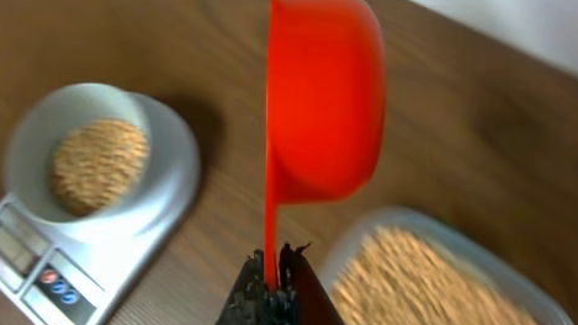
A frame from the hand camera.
A string stretched from the spot at (152, 265) to the red scoop located at (324, 95) would measure 31.7 centimetres.
The spot at (132, 228) lies at roughly 33.5 centimetres from the camera.
Taking depth into account, the spot at (49, 69) and the spot at (459, 267) are 44.8 centimetres apart.
The spot at (179, 88) and the spot at (132, 228) sit about 15.5 centimetres from each other.
